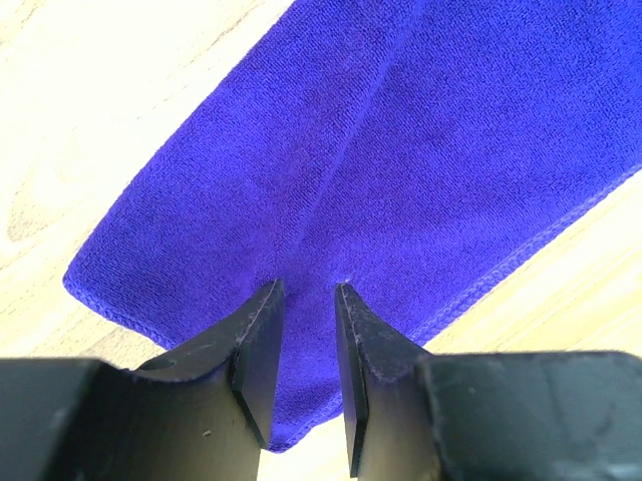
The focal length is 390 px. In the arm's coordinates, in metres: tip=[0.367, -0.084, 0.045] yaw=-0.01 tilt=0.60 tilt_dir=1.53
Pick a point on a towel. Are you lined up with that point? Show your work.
Towel: pixel (306, 302)
Spot straight below the gripper: (309, 267)
Gap right in the image: about -0.001 m
Gap up in the image: about -0.017 m
Image right, in the arm's axes = (cos(yaw), sin(yaw)) = (cos(-0.01), sin(-0.01)) = (1.000, -0.010)
Image up, in the arm's axes = (-sin(yaw), cos(yaw)) = (0.010, 1.000)
Move = gap right * image right + gap up * image up = -0.001 * (1.000, -0.010) + (-0.017) * (0.010, 1.000) = (-0.001, -0.017) m
Goal = tip + move = (0.367, -0.084) + (-0.001, -0.017) = (0.366, -0.101) m
Distance to move = sqrt((-0.001)^2 + (-0.017)^2) = 0.017 m
Lined up (within 0.02 m)? 0.017 < 0.02, so yes
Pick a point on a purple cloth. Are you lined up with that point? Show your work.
Purple cloth: pixel (421, 150)
Spot straight below the gripper: (309, 267)
Gap right in the image: about 0.047 m
Gap up in the image: about 0.049 m
Image right, in the arm's axes = (cos(yaw), sin(yaw)) = (cos(-0.01), sin(-0.01)) = (1.000, -0.010)
Image up, in the arm's axes = (-sin(yaw), cos(yaw)) = (0.010, 1.000)
Move = gap right * image right + gap up * image up = 0.047 * (1.000, -0.010) + 0.049 * (0.010, 1.000) = (0.047, 0.049) m
Goal = tip + move = (0.367, -0.084) + (0.047, 0.049) = (0.414, -0.035) m
Distance to move = sqrt(0.047^2 + 0.049^2) = 0.068 m
Lined up (within 0.02 m)? 0.068 >= 0.02, so no
